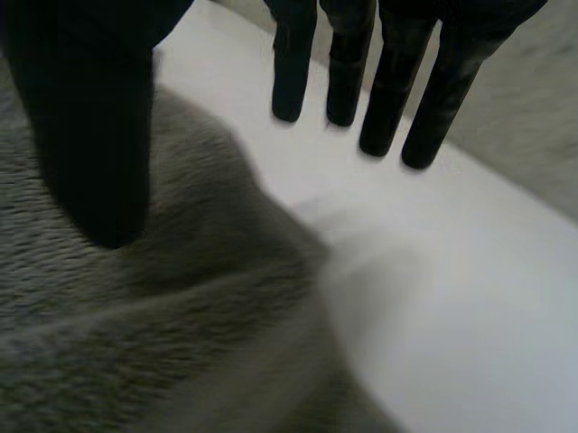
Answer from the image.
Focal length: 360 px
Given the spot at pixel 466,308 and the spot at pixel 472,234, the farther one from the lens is the spot at pixel 472,234.
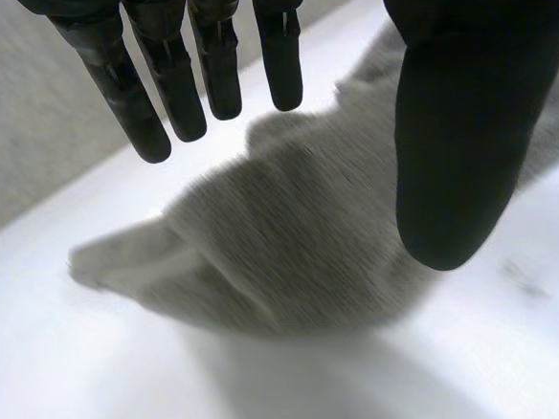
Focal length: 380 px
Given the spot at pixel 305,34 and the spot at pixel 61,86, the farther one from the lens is the spot at pixel 305,34.
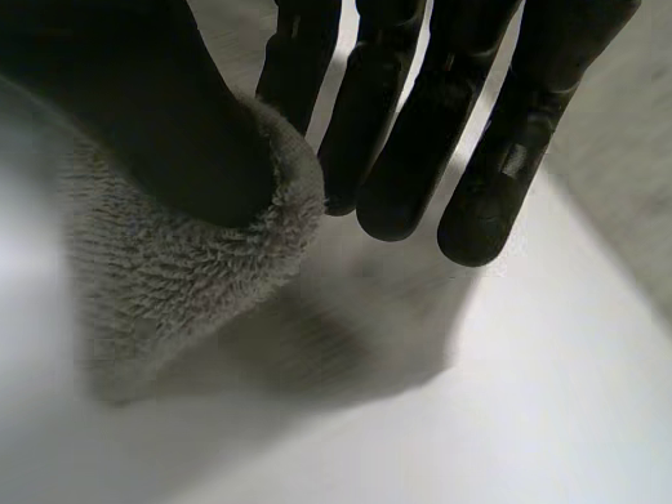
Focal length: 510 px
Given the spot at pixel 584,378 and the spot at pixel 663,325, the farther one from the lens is the spot at pixel 663,325.
